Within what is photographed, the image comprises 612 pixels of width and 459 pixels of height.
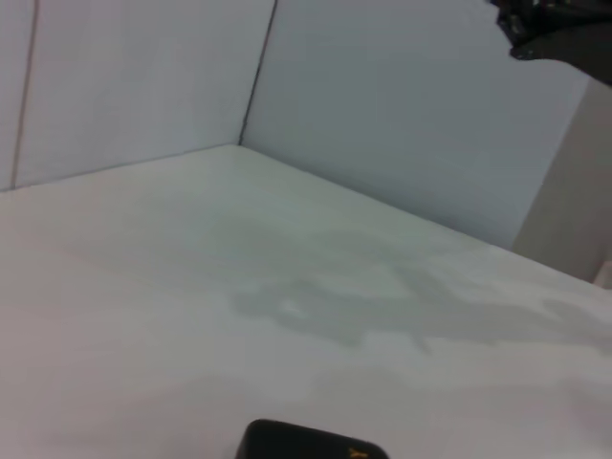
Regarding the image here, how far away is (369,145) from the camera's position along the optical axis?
30.16 inches

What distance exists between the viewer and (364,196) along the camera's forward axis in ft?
2.492

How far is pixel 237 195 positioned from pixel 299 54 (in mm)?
250

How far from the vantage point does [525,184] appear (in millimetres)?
728

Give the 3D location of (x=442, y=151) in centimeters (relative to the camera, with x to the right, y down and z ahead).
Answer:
(18.1, -10.3, 74.4)

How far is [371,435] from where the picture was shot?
318 mm

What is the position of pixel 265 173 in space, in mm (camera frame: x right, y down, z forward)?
(-43, -73, 720)

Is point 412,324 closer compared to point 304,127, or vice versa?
point 412,324

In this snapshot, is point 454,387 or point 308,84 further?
point 308,84

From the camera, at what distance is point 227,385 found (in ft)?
1.047

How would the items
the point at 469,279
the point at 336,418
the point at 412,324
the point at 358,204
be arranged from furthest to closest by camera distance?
1. the point at 358,204
2. the point at 469,279
3. the point at 412,324
4. the point at 336,418

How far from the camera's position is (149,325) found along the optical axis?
350mm

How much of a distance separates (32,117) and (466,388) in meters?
0.373

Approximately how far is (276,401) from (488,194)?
512 millimetres

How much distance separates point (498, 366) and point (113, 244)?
0.981ft

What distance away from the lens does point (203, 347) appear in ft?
1.134

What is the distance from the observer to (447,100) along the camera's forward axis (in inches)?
28.54

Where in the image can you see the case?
(306, 443)
